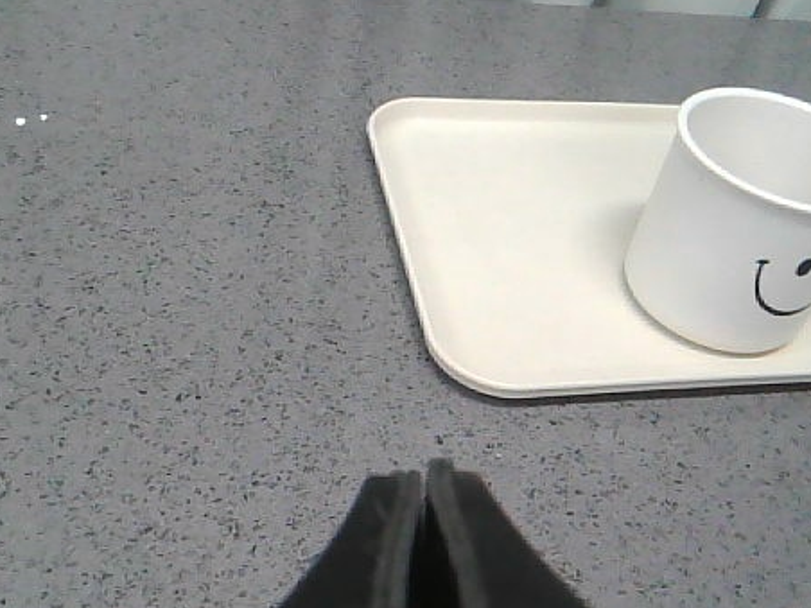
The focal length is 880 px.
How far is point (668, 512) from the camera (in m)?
0.336
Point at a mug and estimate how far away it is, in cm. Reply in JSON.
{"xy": [759, 223], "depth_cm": 34.4}
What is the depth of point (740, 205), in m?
0.340
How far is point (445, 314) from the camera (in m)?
0.393
